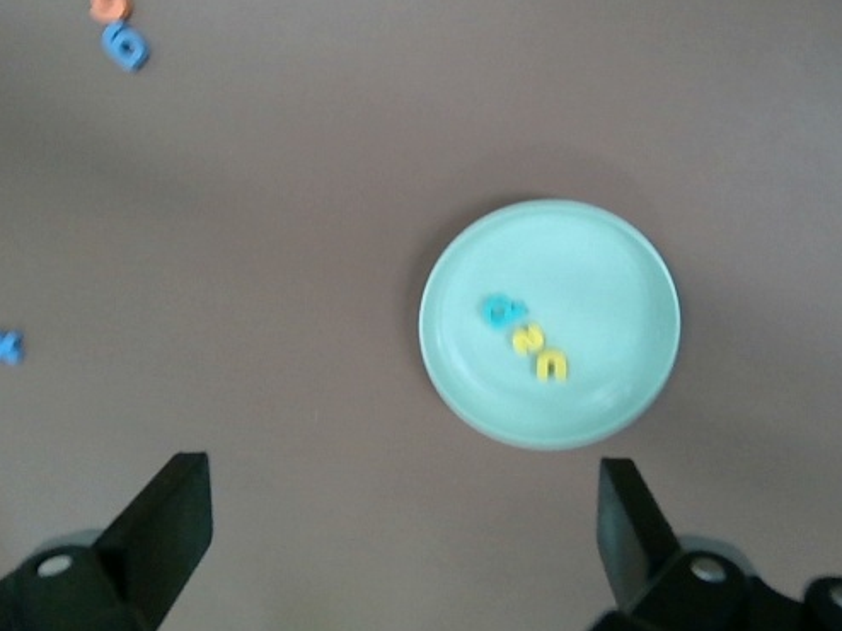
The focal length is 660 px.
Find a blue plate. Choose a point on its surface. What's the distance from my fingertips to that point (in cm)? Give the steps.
Where the fingertips would meet: at (410, 471), depth ~ 16.4 cm
Blue plate: at (588, 275), depth ~ 51.3 cm
Ahead = object depth - fingertip depth = 51.3 - 16.4 = 34.9 cm
Right of the fingertips ~ 11.5 cm
Down from the fingertips ~ -2.5 cm
Straight-line distance = sqrt(ahead**2 + right**2 + down**2) = sqrt(34.9**2 + 11.5**2 + (-2.5)**2) = 36.8 cm
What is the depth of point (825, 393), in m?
0.530
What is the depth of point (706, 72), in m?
0.481
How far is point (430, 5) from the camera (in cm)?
48.3
